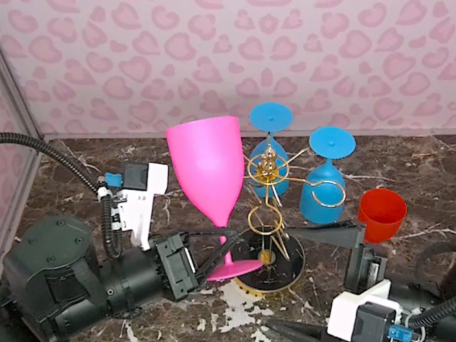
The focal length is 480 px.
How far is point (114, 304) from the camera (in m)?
0.461
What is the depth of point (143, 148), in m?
1.211
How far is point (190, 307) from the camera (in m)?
0.939
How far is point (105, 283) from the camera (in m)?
0.462
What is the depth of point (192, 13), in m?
1.014
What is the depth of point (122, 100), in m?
1.178
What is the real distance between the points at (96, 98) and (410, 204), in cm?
78.5
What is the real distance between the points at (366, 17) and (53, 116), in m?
0.786
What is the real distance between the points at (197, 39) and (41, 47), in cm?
34.5
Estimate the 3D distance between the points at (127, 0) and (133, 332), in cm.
65.6
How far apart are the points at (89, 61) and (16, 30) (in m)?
0.160
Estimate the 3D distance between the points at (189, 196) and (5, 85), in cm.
77.8
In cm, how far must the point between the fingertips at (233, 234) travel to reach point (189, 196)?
6.6
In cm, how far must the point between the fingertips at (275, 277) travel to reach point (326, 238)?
7.2
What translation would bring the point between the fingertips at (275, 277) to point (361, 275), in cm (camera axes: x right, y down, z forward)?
8.8, -0.2, 0.1
